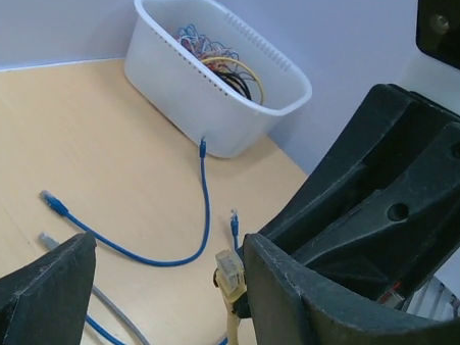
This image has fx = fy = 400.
- In this picture, how far from the camera is the plug at <230, 272>? A rough figure will do.
- 17 centimeters
